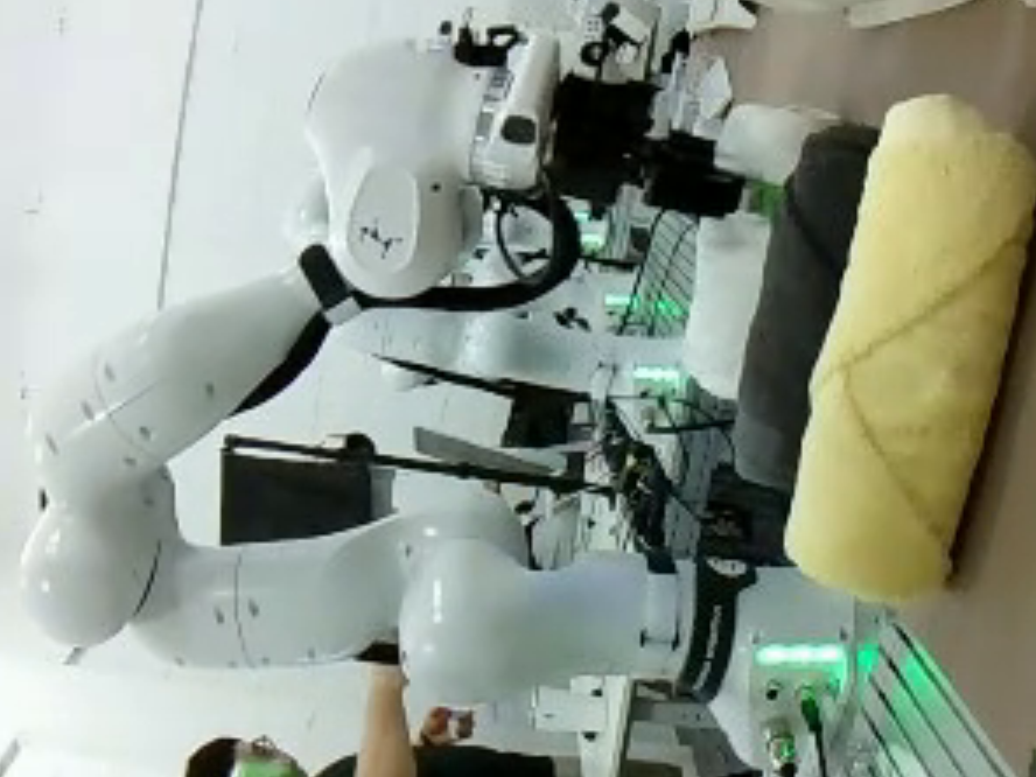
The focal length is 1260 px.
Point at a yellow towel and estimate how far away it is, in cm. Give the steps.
Pixel: (918, 337)
Edges: (851, 598), (974, 109)
Size in the image = sqrt((974 - 851)^2 + (598 - 109)^2) = 504 px
Physical size ≈ 22.9 cm
Distance = focal length * physical size / size in the image = 1260 * 22.9 / 504 = 57.2 cm
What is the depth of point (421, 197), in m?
0.823
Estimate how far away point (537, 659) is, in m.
1.070
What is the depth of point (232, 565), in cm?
102.9
